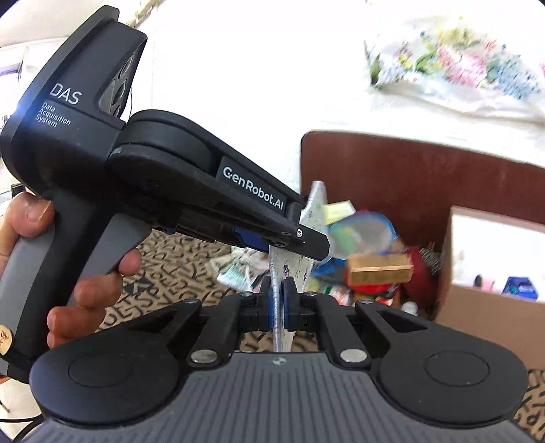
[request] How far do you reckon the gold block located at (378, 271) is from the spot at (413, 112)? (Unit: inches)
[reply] Straight line: 13.8 inches.
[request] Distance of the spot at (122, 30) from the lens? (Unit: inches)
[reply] Around 3.1 inches.
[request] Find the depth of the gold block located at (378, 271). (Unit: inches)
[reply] Approximately 11.3 inches.
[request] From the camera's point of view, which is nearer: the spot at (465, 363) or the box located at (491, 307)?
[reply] I'd say the spot at (465, 363).
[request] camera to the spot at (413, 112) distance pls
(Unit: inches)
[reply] Maybe 17.0 inches.
